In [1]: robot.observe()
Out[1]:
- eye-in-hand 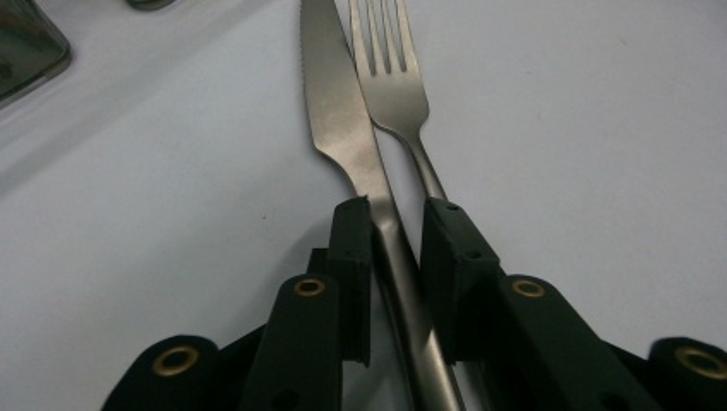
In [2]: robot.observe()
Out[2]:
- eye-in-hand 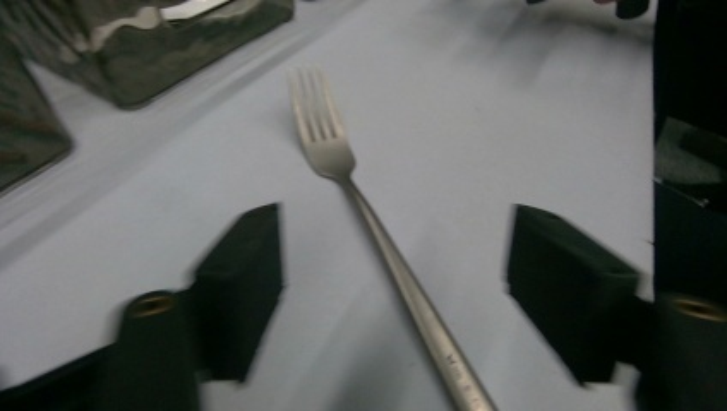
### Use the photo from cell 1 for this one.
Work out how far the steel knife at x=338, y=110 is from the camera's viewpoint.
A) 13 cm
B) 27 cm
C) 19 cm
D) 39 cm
A

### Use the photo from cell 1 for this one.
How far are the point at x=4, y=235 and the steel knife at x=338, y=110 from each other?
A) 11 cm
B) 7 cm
A

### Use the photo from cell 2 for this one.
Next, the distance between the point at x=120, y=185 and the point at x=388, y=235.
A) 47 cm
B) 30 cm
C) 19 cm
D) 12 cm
D

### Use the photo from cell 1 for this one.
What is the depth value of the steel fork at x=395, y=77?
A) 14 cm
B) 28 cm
A

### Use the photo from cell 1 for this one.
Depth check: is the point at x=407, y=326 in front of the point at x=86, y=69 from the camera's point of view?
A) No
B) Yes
B

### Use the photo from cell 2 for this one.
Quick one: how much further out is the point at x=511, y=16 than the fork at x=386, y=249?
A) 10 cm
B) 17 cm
B

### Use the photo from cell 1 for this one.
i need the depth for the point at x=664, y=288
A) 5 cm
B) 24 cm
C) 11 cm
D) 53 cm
C

